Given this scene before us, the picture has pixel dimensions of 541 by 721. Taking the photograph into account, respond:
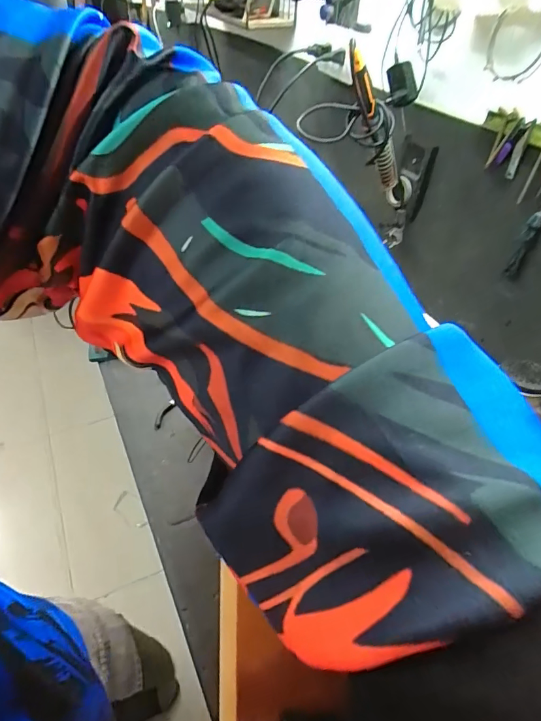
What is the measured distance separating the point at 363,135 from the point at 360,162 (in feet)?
0.173

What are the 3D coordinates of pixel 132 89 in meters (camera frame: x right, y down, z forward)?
(-0.042, -0.083, 0.131)

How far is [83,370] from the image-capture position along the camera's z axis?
4.478ft

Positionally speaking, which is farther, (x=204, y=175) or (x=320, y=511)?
(x=204, y=175)

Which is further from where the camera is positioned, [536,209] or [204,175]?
[536,209]

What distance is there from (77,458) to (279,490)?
151.6 centimetres

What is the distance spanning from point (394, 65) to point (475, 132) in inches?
6.53

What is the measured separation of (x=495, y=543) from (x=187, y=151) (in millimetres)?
122

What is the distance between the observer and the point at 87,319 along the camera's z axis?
0.488 ft

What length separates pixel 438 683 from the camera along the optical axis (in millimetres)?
78

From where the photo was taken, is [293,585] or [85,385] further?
[85,385]

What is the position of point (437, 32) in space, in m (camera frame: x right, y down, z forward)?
(0.234, -0.460, 0.603)

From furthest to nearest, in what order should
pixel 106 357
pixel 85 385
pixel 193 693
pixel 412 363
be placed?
1. pixel 85 385
2. pixel 193 693
3. pixel 106 357
4. pixel 412 363

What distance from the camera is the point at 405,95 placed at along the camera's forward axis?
0.664 m

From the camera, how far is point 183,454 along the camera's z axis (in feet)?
1.902

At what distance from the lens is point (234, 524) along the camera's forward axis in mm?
107

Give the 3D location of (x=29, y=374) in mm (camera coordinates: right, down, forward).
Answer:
(-774, 45, 1377)

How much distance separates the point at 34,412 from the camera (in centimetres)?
141.0

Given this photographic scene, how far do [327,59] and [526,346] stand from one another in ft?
1.953

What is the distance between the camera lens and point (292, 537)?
0.098 metres

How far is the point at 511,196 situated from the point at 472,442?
63.0 cm

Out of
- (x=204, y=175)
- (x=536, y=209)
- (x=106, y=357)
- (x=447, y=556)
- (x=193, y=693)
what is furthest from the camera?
(x=193, y=693)

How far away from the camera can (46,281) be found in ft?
0.513
